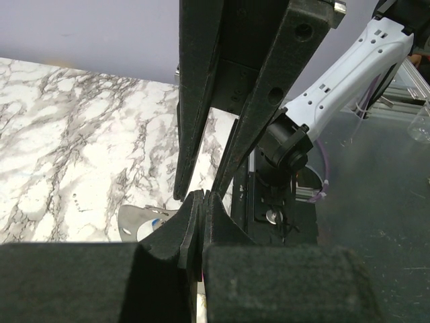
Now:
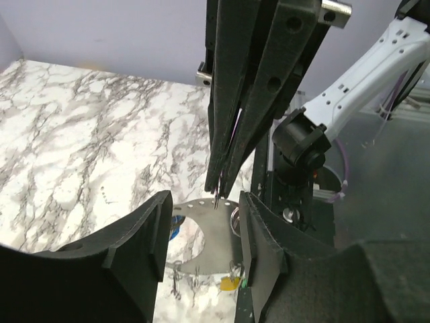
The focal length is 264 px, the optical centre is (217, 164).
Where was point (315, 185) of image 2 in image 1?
[296, 184]
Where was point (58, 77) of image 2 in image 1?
[21, 74]
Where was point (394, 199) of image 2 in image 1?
[373, 197]
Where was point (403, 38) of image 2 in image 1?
[381, 37]
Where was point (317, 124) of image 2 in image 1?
[299, 125]
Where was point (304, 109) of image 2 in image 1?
[285, 109]
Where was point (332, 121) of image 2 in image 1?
[314, 121]
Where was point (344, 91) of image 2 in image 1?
[325, 91]
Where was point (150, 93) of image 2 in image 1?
[125, 92]
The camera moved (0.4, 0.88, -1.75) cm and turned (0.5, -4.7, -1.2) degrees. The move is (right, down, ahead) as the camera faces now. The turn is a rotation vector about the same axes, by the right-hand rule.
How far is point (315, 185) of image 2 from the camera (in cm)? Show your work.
Same point in image 1: (296, 184)
Lens distortion: small
Without the rotation = (296, 184) rotated by (-0.5, 4.7, 1.2) degrees = (320, 189)
Parallax in x = 320 - 315 = 5 px, too small to triangulate
Estimated depth ~ 53.0 cm
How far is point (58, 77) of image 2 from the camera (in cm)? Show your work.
Same point in image 1: (21, 74)
Lens distortion: small
Without the rotation = (21, 74) rotated by (-0.5, 4.7, 1.2) degrees = (55, 78)
Parallax in x = 55 - 58 = -3 px, too small to triangulate
Estimated depth ~ 71.1 cm
